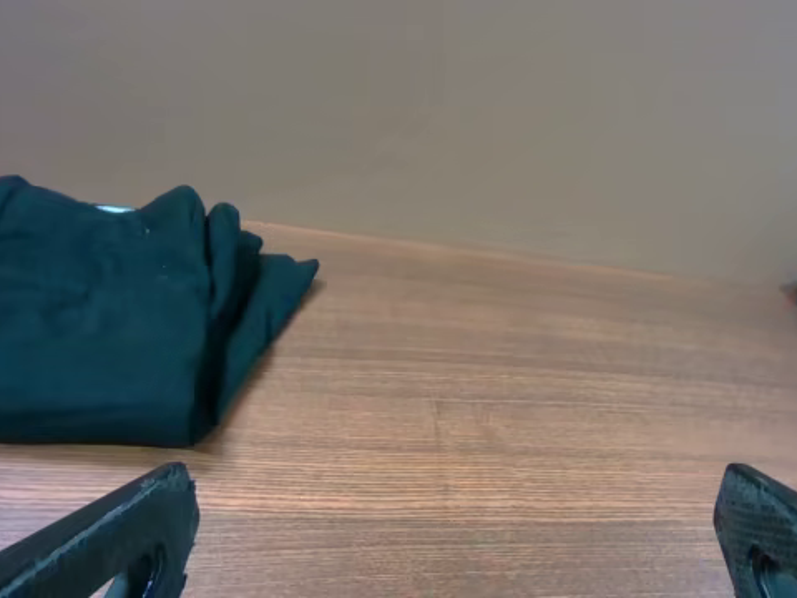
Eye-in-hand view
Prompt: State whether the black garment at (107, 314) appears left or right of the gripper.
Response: Left.

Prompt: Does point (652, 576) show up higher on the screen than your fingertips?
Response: No.

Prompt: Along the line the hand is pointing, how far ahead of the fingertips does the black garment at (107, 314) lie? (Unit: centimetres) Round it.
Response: About 22 cm.

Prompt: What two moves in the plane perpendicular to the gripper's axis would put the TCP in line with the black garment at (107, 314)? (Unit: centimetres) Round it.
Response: 22 cm left and 8 cm down.

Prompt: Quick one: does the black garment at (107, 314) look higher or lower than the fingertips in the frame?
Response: Higher.

